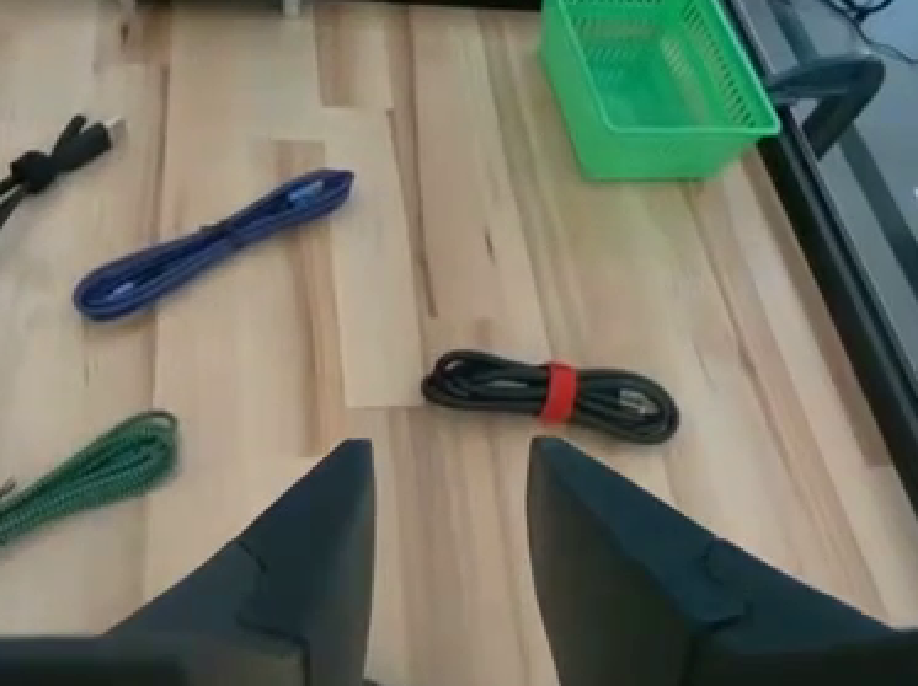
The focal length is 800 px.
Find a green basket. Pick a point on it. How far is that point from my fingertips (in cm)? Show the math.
Where the fingertips would meet: pixel (460, 472), depth: about 10.9 cm
Green basket: pixel (665, 104), depth: about 54.3 cm
Forward = object depth - fingertip depth = 54.3 - 10.9 = 43.4 cm
Right of the fingertips: about 18.2 cm
Down from the fingertips: about -17.7 cm
Total distance = sqrt(forward^2 + right^2 + down^2) = sqrt(43.4^2 + 18.2^2 + (-17.7)^2) = 50.3 cm
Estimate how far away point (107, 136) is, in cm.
45.0
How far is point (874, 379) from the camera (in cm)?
44.2
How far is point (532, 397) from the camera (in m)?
0.397
